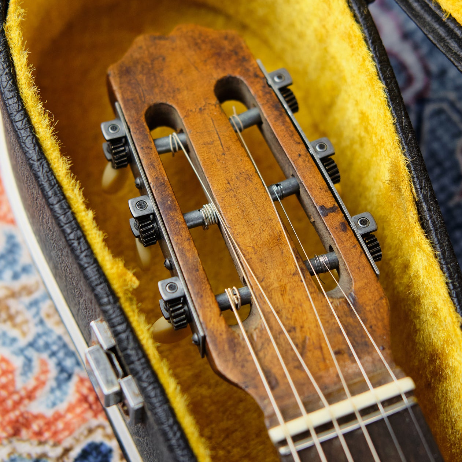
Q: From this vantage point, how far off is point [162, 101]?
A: ~32.6 cm
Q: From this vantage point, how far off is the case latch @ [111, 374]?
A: ~27.8 cm
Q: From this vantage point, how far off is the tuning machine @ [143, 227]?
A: ~29.8 cm
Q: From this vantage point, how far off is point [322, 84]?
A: ~37.6 cm
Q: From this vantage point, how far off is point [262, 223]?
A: ~30.0 cm
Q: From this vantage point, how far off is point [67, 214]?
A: ~28.0 cm
